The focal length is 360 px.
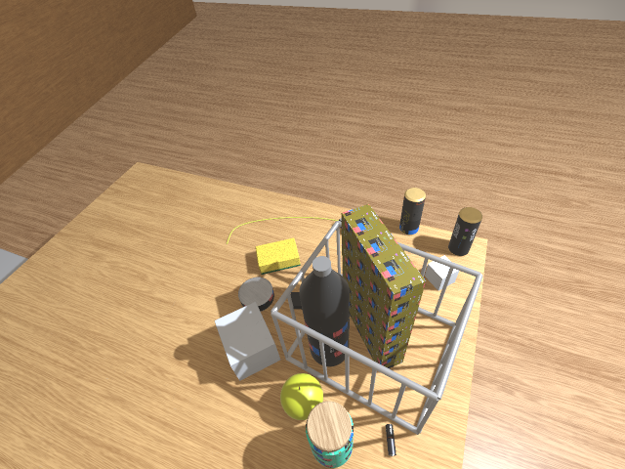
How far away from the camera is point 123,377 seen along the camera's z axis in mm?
789

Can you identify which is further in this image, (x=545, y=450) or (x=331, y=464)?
(x=545, y=450)

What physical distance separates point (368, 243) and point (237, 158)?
222.5cm

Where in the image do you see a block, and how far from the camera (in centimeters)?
[439, 274], 84.4 centimeters

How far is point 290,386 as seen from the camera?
677 millimetres

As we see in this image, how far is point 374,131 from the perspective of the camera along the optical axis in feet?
8.990

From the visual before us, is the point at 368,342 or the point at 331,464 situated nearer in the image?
the point at 331,464

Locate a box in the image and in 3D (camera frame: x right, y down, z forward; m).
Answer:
(247, 341), at (-0.133, 0.219, 0.733)

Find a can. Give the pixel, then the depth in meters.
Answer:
[257,293], 0.866 meters

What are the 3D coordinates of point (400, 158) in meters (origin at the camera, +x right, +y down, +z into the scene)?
(0.616, -0.528, 2.494)

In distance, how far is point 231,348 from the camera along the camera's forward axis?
0.726m

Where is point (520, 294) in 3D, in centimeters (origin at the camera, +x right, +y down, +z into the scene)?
(100.8, 29.0, 172.8)

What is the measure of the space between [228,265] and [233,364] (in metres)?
0.329

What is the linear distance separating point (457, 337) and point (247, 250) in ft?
2.000

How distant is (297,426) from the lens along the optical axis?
2.288ft

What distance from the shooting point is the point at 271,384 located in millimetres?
755

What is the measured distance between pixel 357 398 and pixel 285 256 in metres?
0.381

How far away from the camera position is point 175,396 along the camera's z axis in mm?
754

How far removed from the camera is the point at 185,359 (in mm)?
807
